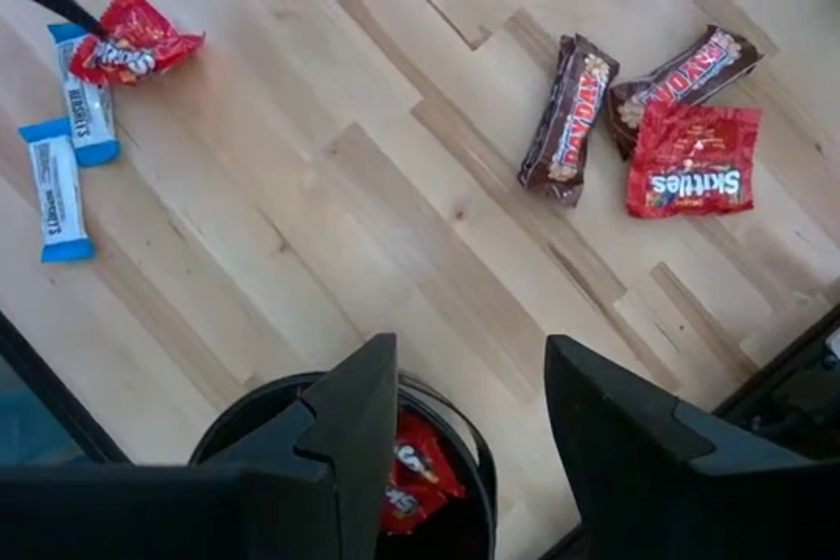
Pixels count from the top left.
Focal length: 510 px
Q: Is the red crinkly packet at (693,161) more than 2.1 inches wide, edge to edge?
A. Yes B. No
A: A
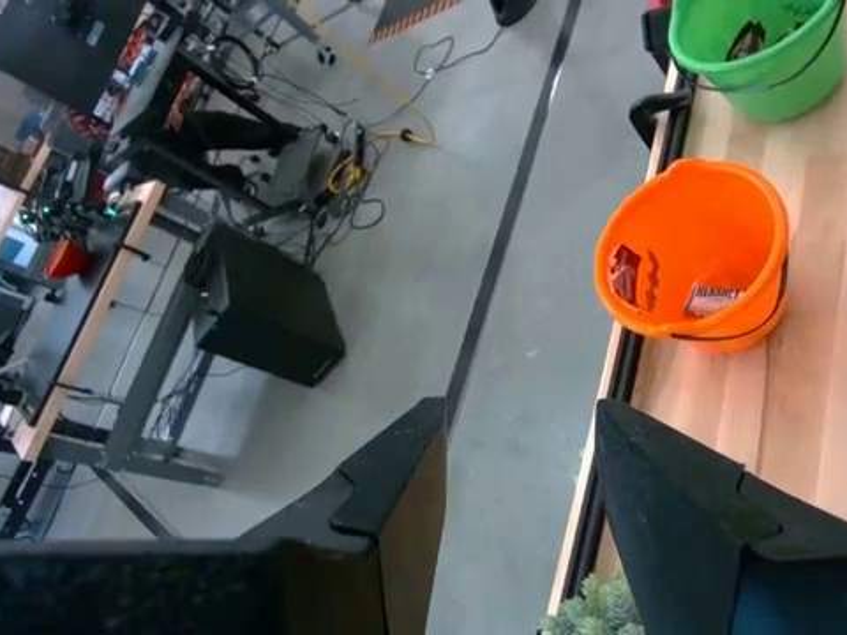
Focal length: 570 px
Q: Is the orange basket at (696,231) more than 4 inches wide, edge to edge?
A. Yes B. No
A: A
